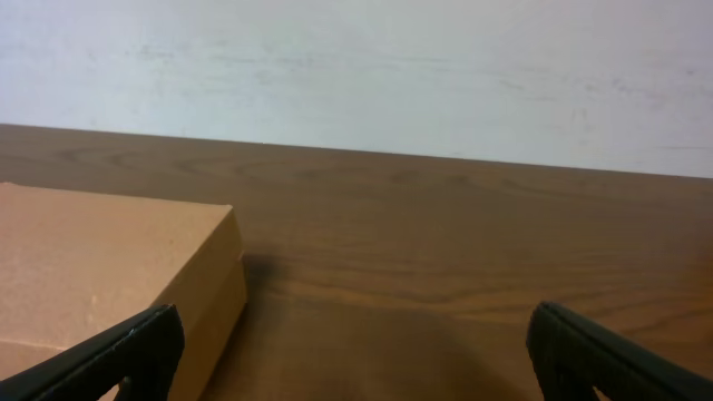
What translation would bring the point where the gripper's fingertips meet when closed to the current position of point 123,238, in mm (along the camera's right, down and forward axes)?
(-148, -9, 136)

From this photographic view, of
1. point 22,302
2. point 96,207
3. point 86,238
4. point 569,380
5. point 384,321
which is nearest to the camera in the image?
point 569,380

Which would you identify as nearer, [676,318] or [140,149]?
[676,318]

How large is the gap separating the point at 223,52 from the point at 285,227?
313mm

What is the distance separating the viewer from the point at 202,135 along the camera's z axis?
2.071 ft

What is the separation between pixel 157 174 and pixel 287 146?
207mm

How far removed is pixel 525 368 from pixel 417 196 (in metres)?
0.261

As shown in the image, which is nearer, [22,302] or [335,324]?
[22,302]

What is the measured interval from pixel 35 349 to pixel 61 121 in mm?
667

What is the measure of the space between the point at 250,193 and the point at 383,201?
0.590 feet

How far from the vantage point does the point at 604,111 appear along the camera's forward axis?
546mm

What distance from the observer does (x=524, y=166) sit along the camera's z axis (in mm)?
595

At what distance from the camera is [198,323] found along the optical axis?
22.7 cm

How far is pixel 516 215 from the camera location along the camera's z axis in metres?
0.465

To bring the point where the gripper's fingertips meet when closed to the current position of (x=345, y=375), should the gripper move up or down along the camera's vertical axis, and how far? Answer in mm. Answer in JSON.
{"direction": "down", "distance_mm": 96}

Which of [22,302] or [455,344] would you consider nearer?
[22,302]

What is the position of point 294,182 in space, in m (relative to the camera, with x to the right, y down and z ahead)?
(-0.084, -0.024, 0.516)

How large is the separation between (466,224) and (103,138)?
0.619 meters

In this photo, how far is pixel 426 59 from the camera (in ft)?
1.747

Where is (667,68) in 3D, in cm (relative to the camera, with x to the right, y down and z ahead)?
(44.5, -18.4, 50.7)

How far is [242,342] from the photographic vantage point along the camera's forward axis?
286 mm

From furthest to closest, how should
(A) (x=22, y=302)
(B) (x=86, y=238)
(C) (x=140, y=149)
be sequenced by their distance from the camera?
(C) (x=140, y=149) → (B) (x=86, y=238) → (A) (x=22, y=302)

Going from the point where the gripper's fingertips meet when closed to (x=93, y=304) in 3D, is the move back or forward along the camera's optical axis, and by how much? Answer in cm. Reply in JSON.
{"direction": "forward", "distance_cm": 8.6}

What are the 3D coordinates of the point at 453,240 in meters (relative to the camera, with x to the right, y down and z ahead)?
(0.115, 0.047, 0.415)

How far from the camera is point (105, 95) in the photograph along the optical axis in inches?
24.29

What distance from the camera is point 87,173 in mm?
515

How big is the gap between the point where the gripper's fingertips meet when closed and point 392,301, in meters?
0.245
